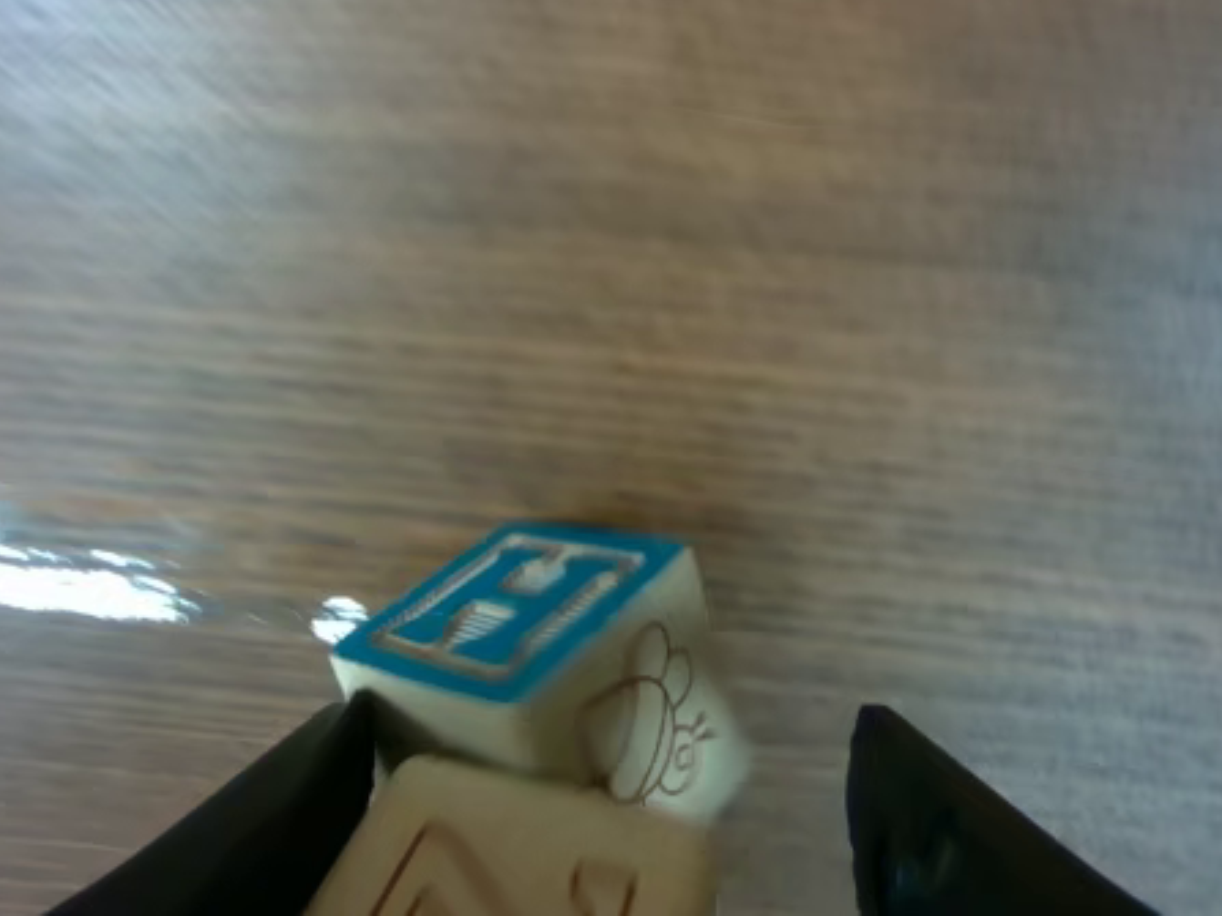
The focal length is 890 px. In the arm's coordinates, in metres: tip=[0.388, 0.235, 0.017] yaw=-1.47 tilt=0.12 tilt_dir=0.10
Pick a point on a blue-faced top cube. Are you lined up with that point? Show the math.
Blue-faced top cube: pixel (493, 624)
Spot straight below the gripper: (607, 747)
Gap right in the picture ≈ -0.012 m
Gap up in the picture ≈ 0.013 m
Picture right, in the arm's axes = (cos(yaw), sin(yaw)) = (cos(-1.47), sin(-1.47)) = (0.101, -0.995)
Picture up, in the arm's axes = (-sin(yaw), cos(yaw)) = (0.995, 0.101)
Move = gap right · picture right + gap up · picture up = -0.012 · (0.101, -0.995) + 0.013 · (0.995, 0.101) = (0.012, 0.013) m
Goal = tip + move = (0.388, 0.235) + (0.012, 0.013) = (0.400, 0.248) m
Length of the move = √(0.012² + 0.013²) = 0.018 m
Lined up (within 0.02 m)? 0.018 < 0.02, so yes
